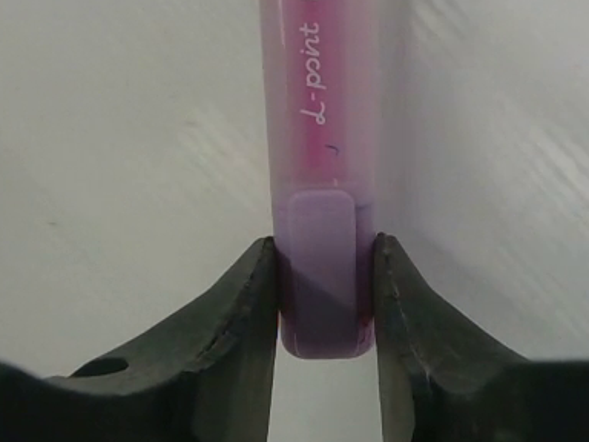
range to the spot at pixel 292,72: 12cm
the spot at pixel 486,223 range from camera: 17cm
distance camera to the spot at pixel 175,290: 20cm
